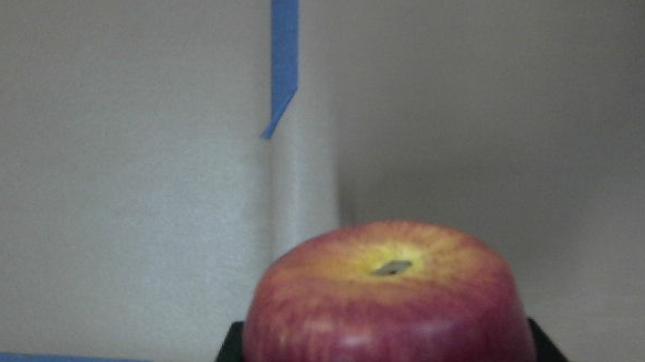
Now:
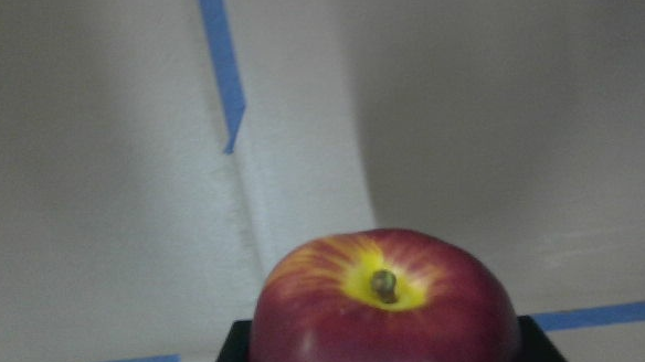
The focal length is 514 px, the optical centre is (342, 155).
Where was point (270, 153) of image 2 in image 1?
[311, 148]
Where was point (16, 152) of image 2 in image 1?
[24, 94]
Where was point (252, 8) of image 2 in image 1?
out of view
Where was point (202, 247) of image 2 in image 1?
[210, 241]
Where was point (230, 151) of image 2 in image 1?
[268, 136]
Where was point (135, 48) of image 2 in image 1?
[190, 3]
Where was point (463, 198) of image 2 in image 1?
[513, 236]
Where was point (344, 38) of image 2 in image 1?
[421, 36]
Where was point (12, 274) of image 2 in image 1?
out of view
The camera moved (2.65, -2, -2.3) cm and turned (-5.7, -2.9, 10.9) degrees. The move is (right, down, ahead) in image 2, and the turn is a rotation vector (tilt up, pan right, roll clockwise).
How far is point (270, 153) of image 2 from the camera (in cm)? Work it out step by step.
Match in image 1: (311, 148)
Lens distortion: small
With the camera's turn undone = (311, 148) rotated by (5.7, 2.9, -10.9) degrees = (331, 101)
Parallax in x = 331 - 270 = 61 px
Pixels from centre = 331 - 342 = -11 px
Depth = (focal length × move right - pixels from centre × move ahead) / parallax = (514 × 2.65 - (-11) × (-2.3)) / 61 = (1362.1 - 25.3) / 61 = 1336.8 / 61 = 21.9 cm
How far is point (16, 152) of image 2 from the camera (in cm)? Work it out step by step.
Match in image 1: (24, 94)
Lens distortion: small
With the camera's turn undone = (24, 94) rotated by (5.7, 2.9, -10.9) degrees = (45, 102)
Parallax in y = 102 - 152 = -50 px
Pixels from centre = 102 - 155 = -53 px
Depth = (focal length × move down - pixels from centre × move ahead) / parallax = (514 × (-2) - (-53) × (-2.3)) / (-50) = (-1028 - 121.9) / (-50) = -1149.9 / (-50) = 23.0 cm
